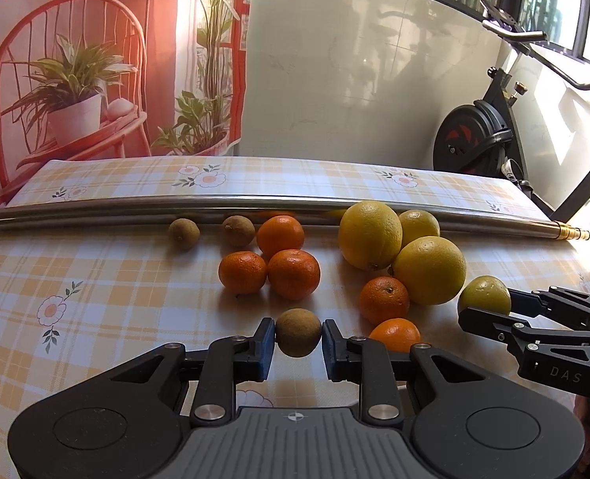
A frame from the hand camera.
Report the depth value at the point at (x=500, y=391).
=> About 5.6 cm.
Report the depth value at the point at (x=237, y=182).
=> About 34.0 cm.
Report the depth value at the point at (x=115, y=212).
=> About 24.6 cm.
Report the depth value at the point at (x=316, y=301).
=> About 22.3 cm.
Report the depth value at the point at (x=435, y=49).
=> About 109.0 cm.
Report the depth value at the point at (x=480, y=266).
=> About 27.4 cm.
